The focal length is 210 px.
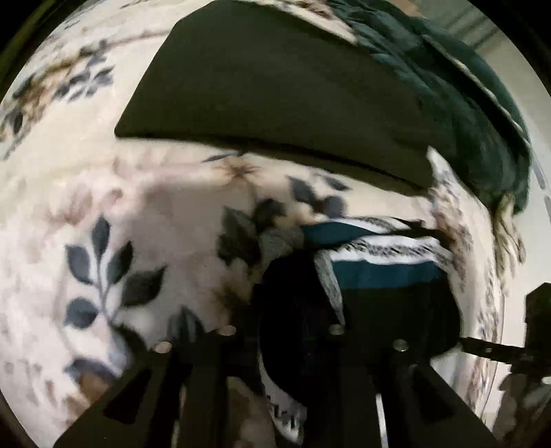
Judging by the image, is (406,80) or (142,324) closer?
(142,324)

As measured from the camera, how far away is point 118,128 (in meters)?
0.097

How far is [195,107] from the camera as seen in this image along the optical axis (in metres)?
0.107

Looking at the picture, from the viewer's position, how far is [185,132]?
11.2 centimetres

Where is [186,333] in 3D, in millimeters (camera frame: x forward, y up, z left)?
(89, -49, 45)

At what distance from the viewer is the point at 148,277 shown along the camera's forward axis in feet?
0.294

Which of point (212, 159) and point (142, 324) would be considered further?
point (212, 159)

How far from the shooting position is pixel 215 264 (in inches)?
4.10

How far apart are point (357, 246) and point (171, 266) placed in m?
0.103

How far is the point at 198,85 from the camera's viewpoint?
105mm

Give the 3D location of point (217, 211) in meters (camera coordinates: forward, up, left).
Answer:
(0.112, 0.013, 0.032)

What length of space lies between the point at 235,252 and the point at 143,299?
5.5cm

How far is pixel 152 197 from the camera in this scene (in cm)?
10.0

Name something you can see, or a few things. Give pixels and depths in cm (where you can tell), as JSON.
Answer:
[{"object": "floral blanket", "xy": [103, 206], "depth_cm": 8.8}, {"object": "white zigzag-patterned band", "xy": [385, 249]}, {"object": "folded dark olive garment", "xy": [275, 85], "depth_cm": 12.1}, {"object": "dark green quilted cover", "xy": [465, 103]}]

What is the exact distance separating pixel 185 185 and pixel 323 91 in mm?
126

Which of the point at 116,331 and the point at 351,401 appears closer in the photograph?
the point at 351,401

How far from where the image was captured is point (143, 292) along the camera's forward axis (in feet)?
0.282

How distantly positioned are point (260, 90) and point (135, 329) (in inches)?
6.37
